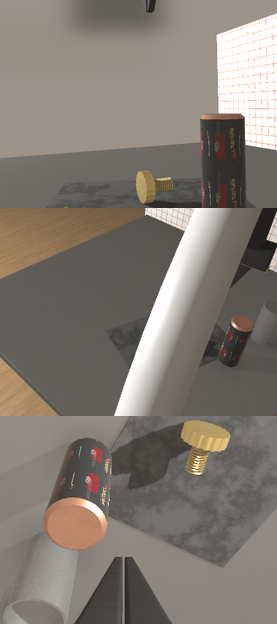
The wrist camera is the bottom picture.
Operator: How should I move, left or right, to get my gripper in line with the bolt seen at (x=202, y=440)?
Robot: For the bolt seen at (x=202, y=440), it's right.
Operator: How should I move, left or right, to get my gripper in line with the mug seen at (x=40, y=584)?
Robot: For the mug seen at (x=40, y=584), it's left.
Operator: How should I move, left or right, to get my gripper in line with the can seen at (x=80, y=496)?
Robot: For the can seen at (x=80, y=496), it's left.
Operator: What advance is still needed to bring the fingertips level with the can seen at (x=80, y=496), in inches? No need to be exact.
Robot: 5 in in the pointing direction.
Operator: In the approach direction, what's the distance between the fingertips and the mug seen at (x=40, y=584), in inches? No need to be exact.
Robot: Estimated 7 in.
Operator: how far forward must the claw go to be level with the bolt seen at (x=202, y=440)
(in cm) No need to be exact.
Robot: Roughly 21 cm.
